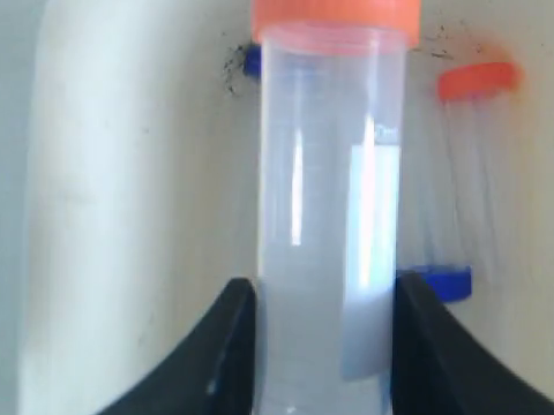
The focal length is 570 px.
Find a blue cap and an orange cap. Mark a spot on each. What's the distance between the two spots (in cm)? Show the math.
Blue cap: pixel (451, 283), depth ≈ 27.4 cm
Orange cap: pixel (487, 78), depth ≈ 28.1 cm
Gap across the image ≈ 10.1 cm
Depth gap = 28.1 − 27.4 = 0.7 cm
Distance = √(gap across the image² + depth gap²) = √(10.1² + 0.7²) = 10.1 cm
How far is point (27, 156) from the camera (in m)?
0.325
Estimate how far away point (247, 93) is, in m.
0.293
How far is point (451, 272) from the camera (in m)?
0.275
